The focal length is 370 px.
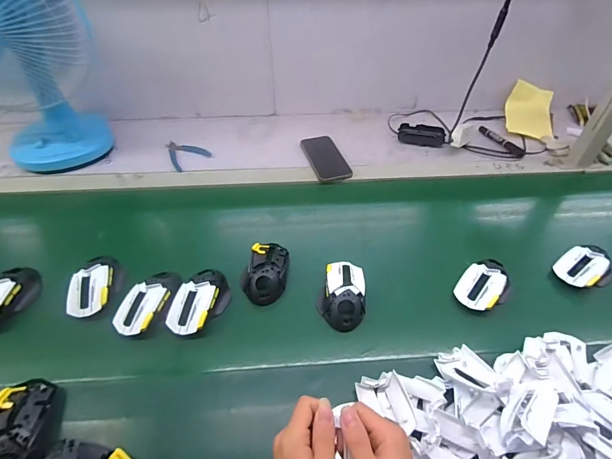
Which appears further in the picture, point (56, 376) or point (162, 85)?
point (162, 85)

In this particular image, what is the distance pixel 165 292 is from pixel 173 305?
2.7 centimetres

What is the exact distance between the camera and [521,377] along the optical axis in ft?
1.550

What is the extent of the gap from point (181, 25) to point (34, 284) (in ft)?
2.285

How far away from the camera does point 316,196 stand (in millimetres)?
754

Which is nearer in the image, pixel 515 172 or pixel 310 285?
pixel 310 285

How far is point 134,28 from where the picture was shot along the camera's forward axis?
0.888 m

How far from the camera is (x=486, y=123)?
35.79 inches

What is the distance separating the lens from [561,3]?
2.693ft

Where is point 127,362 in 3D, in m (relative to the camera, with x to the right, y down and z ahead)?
(-0.246, 0.183, 0.515)

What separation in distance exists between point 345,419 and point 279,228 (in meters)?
0.400

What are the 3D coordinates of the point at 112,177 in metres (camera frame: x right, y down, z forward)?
(-0.400, -0.109, 0.777)

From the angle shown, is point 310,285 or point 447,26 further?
point 447,26

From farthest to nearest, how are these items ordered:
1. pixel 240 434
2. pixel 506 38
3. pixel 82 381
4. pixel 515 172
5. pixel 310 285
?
pixel 506 38
pixel 515 172
pixel 310 285
pixel 82 381
pixel 240 434

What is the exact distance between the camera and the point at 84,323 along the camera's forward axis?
21.62 inches

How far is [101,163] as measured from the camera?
815mm

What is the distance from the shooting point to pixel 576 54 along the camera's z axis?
34.33 inches

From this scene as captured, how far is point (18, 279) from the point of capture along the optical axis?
22.96 inches

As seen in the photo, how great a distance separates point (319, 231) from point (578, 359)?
1.419 ft

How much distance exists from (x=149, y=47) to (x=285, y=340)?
31.46 inches

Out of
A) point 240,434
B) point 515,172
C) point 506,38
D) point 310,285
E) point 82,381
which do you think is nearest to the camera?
point 240,434

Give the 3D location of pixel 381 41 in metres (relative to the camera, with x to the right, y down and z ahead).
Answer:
(0.191, -0.475, 0.919)

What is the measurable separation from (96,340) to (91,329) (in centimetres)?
2.0
